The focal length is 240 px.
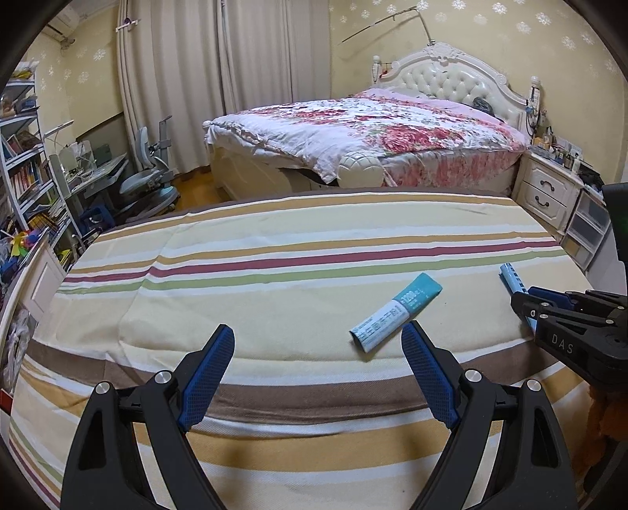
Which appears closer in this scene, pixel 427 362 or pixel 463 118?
pixel 427 362

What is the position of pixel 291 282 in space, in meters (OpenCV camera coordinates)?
(-0.022, 0.016, 0.203)

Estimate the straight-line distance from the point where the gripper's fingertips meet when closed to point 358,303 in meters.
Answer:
0.061

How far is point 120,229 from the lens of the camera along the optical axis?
319 mm

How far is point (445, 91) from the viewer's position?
1.574 metres

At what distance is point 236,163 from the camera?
1192 mm

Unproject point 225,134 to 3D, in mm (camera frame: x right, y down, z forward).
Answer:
(-497, -695, 1097)

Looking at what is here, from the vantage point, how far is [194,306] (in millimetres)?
187

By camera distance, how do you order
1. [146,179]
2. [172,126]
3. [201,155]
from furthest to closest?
[201,155] > [172,126] > [146,179]

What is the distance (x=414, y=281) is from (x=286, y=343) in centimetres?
11.4

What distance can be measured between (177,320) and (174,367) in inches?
1.77

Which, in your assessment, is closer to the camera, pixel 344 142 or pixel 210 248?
pixel 210 248

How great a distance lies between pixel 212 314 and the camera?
0.592 ft

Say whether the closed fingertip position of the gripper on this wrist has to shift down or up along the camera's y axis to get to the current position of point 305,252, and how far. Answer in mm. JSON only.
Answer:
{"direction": "up", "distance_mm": 46}

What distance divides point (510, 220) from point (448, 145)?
0.509 metres

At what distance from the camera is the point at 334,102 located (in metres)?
1.561

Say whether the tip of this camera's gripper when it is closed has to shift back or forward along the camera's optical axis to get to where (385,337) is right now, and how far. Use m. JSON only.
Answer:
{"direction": "forward", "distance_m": 0.023}

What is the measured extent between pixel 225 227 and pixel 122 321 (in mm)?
164

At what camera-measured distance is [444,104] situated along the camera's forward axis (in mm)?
1381

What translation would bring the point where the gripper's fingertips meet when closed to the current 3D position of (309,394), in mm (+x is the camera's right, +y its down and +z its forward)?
(-5, 45, 1)

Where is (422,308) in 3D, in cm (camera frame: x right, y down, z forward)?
(8.2, 3.5, 17.3)

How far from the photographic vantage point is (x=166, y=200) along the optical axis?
169.2cm

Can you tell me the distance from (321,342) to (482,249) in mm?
201

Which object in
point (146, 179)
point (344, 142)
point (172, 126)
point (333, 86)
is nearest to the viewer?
point (344, 142)

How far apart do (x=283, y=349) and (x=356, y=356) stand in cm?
5.0

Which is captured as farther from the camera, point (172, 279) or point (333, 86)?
point (333, 86)

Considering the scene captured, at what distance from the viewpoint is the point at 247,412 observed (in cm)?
12.3
